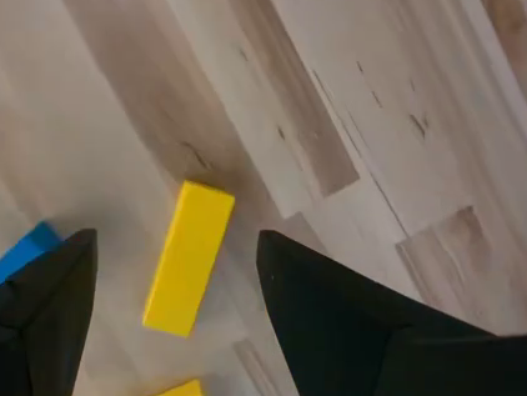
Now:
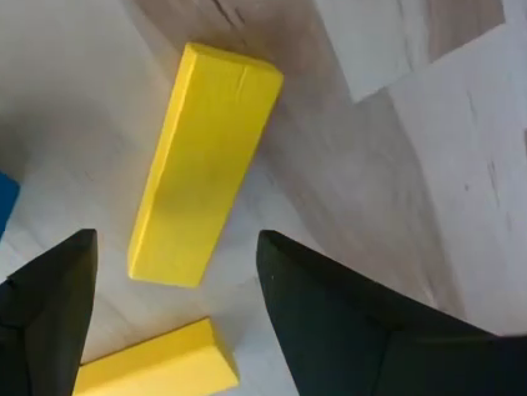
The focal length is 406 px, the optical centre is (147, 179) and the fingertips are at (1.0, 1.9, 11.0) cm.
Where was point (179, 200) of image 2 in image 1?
[178, 270]
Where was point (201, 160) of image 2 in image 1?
[191, 247]
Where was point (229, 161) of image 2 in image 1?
[206, 249]
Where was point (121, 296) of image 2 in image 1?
[135, 351]
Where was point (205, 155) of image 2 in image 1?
[193, 244]
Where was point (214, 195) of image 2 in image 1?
[198, 268]
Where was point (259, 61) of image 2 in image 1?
[220, 190]
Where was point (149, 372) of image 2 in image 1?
out of view
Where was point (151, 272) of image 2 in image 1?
[158, 322]
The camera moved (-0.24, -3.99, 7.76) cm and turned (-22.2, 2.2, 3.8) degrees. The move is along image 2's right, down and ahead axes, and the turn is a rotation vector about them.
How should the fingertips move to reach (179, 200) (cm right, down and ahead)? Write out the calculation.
Same point in image 1: (178, 270)
Lens distortion: small
Without the rotation = (178, 270) rotated by (22.2, -2.2, -3.8) degrees = (163, 109)
Disparity in y = 109 - 200 = -91 px
Pixels from centre = 109 - 179 = -70 px
Depth = (focal length * move down - pixels from centre * move ahead) / disparity = (406 * (-3.99) - (-70) * 7.76) / (-91) = (-1619.94 - (-543.2)) / (-91) = -1076.74 / (-91) = 11.8 cm
Right of the camera = (x - centre x) * depth / focal length = (179 - 147) * 11.8 / 406 = 0.9 cm
Down from the camera = (y - centre y) * depth / focal length = (200 - 179) * 11.8 / 406 = 0.6 cm
Offset = (right, down, depth) - fingertips = (0.9, 0.6, 11.8) - (1.0, 1.9, 11.0) = (-0.1, -1.3, 0.8) cm
Would the fingertips close on that exact spot? maybe
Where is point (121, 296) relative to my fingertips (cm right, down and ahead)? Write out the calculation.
Same point in image 1: (135, 351)
Lens distortion: small
Without the rotation = (135, 351) rotated by (22.2, -2.2, -3.8) degrees = (126, 185)
Disparity in y = 185 - 296 = -111 px
Pixels from centre = 185 - 179 = 6 px
Depth = (focal length * move down - pixels from centre * move ahead) / disparity = (406 * (-3.99) - 6 * 7.76) / (-111) = (-1619.94 - 46.56) / (-111) = -1666.5 / (-111) = 15.0 cm
Right of the camera = (x - centre x) * depth / focal length = (121 - 147) * 15.0 / 406 = -1.0 cm
Down from the camera = (y - centre y) * depth / focal length = (296 - 179) * 15.0 / 406 = 4.3 cm
Offset = (right, down, depth) - fingertips = (-1.0, 4.3, 15.0) - (1.0, 1.9, 11.0) = (-2.0, 2.4, 4.0) cm
Would the fingertips close on that exact spot? no
